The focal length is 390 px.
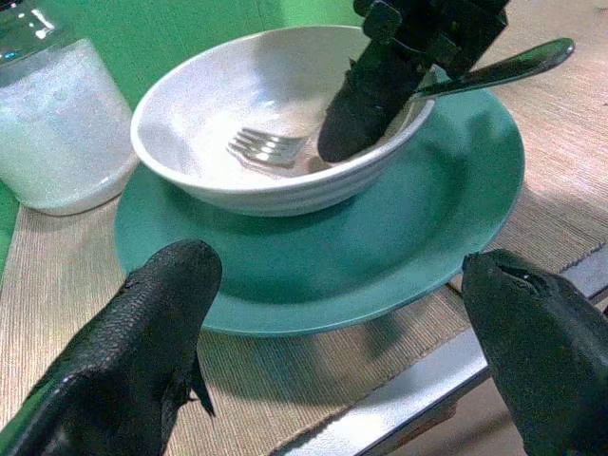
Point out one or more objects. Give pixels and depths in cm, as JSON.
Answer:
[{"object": "plate", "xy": [380, 238], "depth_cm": 19.3}]

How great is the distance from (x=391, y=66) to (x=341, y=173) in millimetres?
49

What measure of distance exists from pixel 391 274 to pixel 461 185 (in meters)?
0.064

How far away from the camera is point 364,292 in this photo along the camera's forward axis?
0.161m

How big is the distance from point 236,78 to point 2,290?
0.644ft

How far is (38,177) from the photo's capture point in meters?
0.259

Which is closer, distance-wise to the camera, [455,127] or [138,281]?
[138,281]

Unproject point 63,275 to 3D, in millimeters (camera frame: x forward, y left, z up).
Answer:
(240, 152, -30)

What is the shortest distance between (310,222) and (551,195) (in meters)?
0.126

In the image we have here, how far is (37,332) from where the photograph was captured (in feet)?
0.704

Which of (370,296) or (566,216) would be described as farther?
(566,216)

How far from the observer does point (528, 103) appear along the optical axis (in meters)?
0.255

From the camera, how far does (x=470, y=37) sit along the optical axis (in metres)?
0.141

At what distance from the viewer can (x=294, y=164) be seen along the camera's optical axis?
23.4 cm

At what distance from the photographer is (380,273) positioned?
0.180 m

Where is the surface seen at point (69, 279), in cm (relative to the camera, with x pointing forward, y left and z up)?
(23.6, 14.5, -3.2)

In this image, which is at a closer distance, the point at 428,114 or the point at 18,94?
the point at 428,114

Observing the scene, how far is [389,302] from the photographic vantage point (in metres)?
0.150
